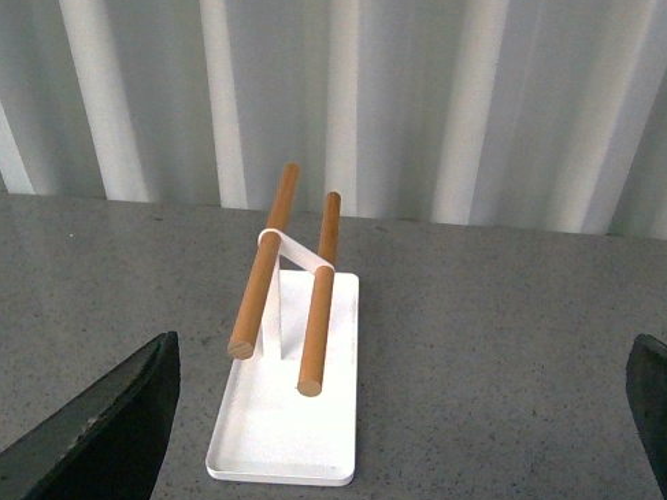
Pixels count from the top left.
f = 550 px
alignment offset from the tool axis to the tray near x=289, y=423: left 5.5 cm, down 26.8 cm
the tray near x=289, y=423 camera depth: 42.7 cm
